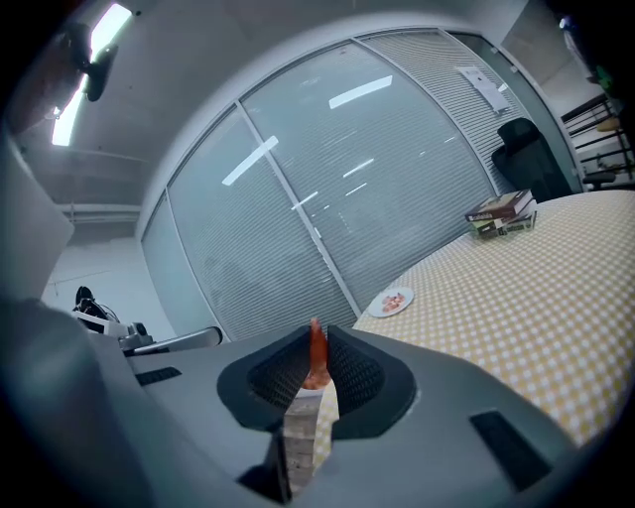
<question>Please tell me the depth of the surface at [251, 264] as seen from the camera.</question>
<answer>92.1 cm</answer>
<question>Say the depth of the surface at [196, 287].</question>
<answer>107.4 cm</answer>
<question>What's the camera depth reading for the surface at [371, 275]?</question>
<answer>77.2 cm</answer>
